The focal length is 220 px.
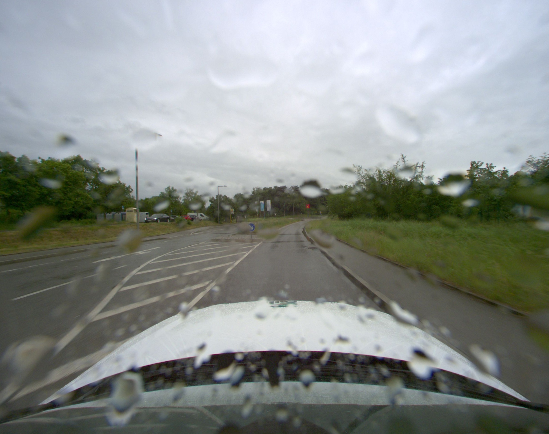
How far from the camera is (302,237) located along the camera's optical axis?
703 inches

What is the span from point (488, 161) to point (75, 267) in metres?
36.6

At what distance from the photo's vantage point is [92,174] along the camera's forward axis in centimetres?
3727

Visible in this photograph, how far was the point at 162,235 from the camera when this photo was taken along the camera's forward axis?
2009cm

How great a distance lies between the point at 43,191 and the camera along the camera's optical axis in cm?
1887

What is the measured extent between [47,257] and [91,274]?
521cm

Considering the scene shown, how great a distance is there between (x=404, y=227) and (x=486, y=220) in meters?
5.94

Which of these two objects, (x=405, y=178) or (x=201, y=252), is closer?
(x=201, y=252)

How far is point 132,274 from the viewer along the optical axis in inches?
237

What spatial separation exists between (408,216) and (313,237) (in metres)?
13.0

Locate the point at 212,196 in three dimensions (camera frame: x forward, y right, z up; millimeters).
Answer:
(49996, -14039, 4567)

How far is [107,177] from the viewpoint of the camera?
34.7 metres

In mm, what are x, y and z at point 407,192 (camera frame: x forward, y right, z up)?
(23317, 14370, 2639)

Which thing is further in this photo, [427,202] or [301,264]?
[427,202]

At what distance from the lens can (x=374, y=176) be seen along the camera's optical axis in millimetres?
27901

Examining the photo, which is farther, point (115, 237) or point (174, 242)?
point (115, 237)

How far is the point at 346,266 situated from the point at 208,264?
4356mm

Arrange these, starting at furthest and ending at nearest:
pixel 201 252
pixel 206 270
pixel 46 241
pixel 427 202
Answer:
1. pixel 427 202
2. pixel 46 241
3. pixel 201 252
4. pixel 206 270

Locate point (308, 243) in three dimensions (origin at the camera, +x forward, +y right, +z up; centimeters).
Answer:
(1312, 204, -160)

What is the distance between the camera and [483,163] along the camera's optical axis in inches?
987

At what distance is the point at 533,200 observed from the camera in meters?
12.5

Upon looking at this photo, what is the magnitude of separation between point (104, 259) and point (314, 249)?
28.7 ft

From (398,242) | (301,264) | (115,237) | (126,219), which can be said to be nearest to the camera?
(301,264)
